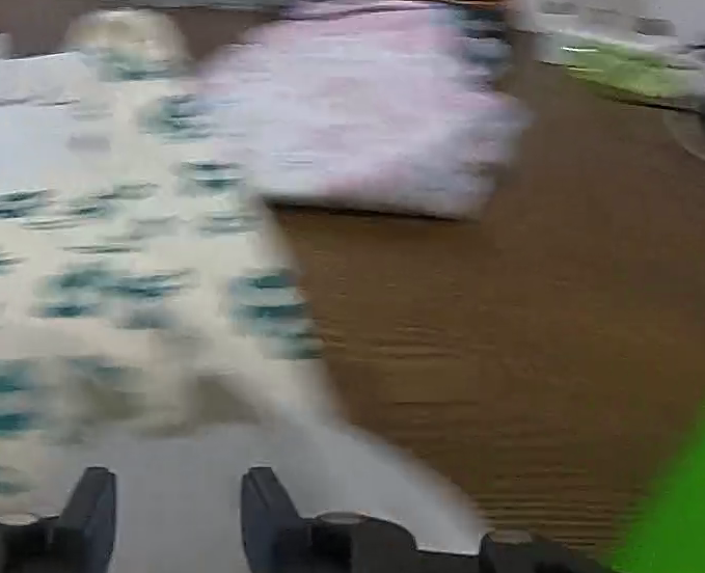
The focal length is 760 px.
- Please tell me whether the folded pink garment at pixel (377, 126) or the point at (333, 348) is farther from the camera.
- the folded pink garment at pixel (377, 126)
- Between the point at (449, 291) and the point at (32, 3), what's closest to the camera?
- the point at (449, 291)
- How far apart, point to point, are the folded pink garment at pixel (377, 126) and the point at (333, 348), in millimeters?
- 115 mm
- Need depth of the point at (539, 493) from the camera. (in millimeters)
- 231 mm
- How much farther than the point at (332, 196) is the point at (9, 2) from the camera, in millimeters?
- 286 mm
